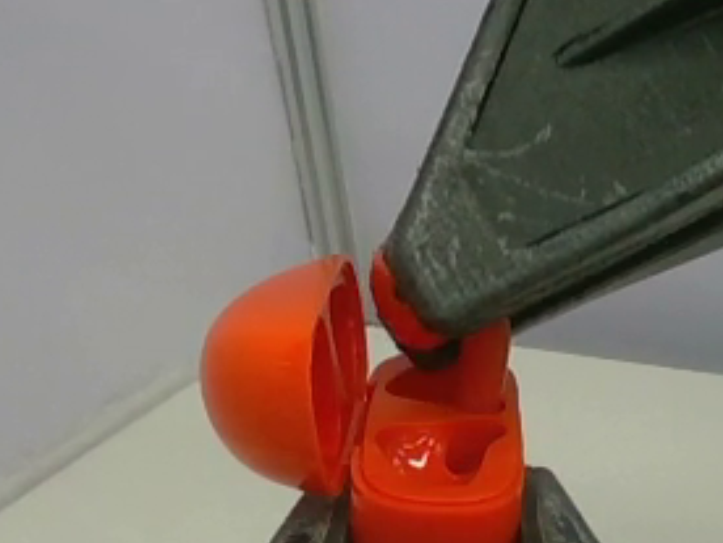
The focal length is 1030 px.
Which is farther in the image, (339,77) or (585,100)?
(339,77)

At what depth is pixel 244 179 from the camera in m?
0.935

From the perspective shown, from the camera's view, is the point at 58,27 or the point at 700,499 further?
the point at 58,27

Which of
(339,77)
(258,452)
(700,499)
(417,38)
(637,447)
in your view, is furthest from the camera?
(339,77)

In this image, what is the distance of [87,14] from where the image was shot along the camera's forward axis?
0.781 m

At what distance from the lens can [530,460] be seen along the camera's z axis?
0.691 metres

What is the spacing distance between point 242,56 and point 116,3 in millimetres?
142

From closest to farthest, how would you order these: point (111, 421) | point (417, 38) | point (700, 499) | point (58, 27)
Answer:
point (700, 499)
point (58, 27)
point (111, 421)
point (417, 38)

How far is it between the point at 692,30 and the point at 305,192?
34.63 inches

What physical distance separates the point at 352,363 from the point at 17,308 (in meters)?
0.664

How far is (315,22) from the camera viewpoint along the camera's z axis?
938mm

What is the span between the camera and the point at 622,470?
66.2 cm

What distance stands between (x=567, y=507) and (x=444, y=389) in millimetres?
21

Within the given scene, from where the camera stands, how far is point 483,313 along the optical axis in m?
0.118

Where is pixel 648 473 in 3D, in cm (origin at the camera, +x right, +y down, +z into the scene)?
(18.9, 13.3, 65.3)

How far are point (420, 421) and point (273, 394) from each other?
0.066 ft

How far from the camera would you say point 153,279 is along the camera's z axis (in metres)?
0.854

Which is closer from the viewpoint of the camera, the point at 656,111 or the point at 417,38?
the point at 656,111

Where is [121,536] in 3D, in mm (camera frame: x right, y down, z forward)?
(-158, 176, 682)

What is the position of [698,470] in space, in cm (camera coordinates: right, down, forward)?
(22.1, 13.1, 64.7)

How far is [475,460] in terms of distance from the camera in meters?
0.121

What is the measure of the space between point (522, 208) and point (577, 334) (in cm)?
80.3

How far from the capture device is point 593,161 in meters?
0.121
